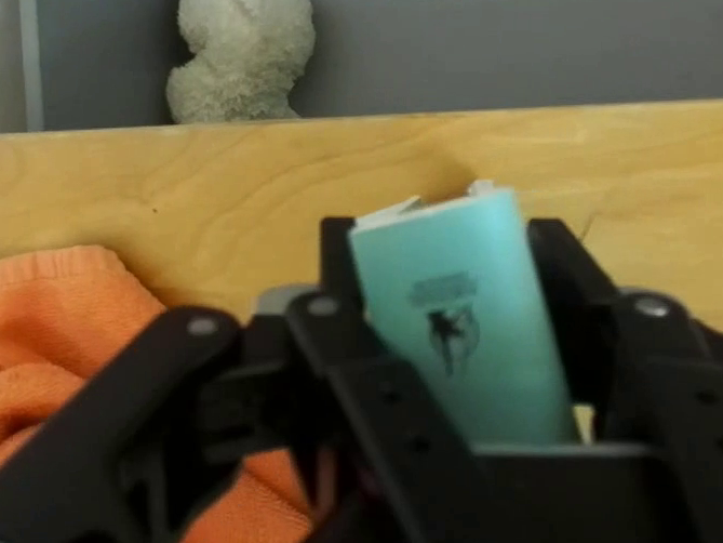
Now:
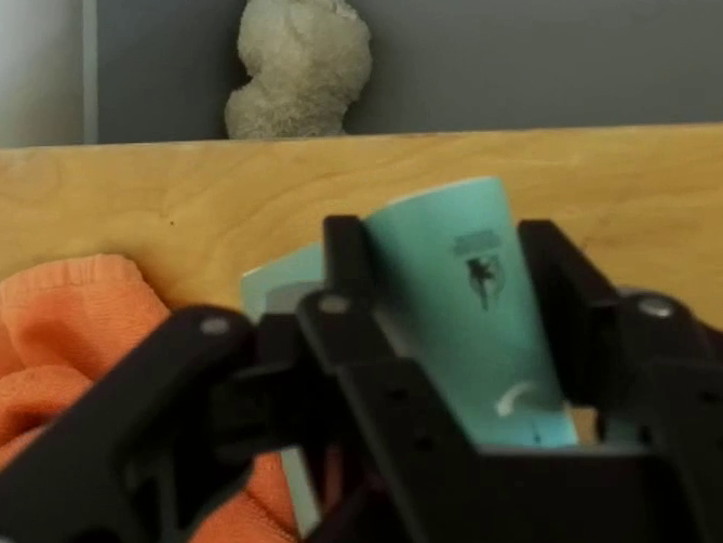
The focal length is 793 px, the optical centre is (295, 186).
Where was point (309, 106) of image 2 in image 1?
[258, 83]
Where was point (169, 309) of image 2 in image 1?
[158, 301]
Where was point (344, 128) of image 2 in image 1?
[290, 104]
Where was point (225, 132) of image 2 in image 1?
[169, 111]
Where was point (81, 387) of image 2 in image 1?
[71, 385]
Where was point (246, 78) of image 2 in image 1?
[189, 55]
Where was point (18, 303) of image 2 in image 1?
out of view
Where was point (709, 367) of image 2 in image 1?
on the gripper
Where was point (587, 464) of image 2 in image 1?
on the gripper
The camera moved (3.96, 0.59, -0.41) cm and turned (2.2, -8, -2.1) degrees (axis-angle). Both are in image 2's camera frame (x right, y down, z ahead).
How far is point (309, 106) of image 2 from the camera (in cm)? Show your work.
In image 1: (258, 83)
Lens distortion: small
Corrected for the turn = (258, 83) rotated by (-2.2, 8, 2.1) degrees = (372, 114)
Disparity in x = 372 − 309 = 63 px
Pixels from centre = 372 − 295 = 77 px
Depth = (focal length × move right − pixels from centre × move ahead) / disparity = (793 × 3.96 − 77 × (-0.41)) / 63 = (3140.28 − (-31.57)) / 63 = 3171.85 / 63 = 50.3 cm
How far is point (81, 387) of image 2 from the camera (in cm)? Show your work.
In image 1: (71, 385)
Lens distortion: small
Corrected for the turn = (71, 385) rotated by (-2.2, 8, 2.1) degrees = (178, 405)
Disparity in x = 178 − 81 = 97 px
Pixels from centre = 178 − 295 = -117 px
Depth = (focal length × move right − pixels from centre × move ahead) / disparity = (793 × 3.96 − (-117) × (-0.41)) / 97 = (3140.28 − 47.97) / 97 = 3092.31 / 97 = 31.9 cm
